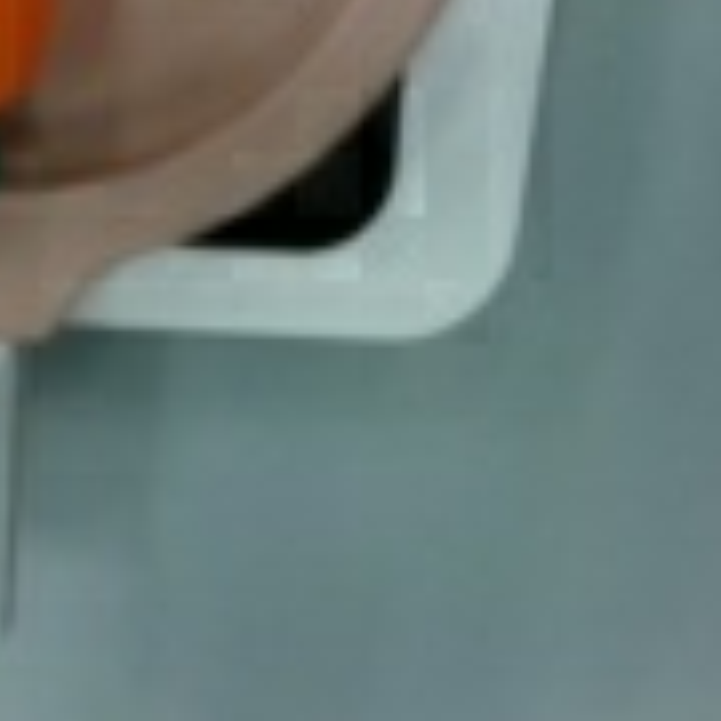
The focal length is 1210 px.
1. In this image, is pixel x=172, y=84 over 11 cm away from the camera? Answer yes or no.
Yes.
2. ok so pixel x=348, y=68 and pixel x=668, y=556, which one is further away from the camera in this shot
Pixel x=668, y=556.
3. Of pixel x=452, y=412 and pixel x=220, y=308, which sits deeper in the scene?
Pixel x=452, y=412.
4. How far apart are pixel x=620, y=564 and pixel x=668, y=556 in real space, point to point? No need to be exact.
About 1 cm.
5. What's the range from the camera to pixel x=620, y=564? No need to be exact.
About 25 cm.
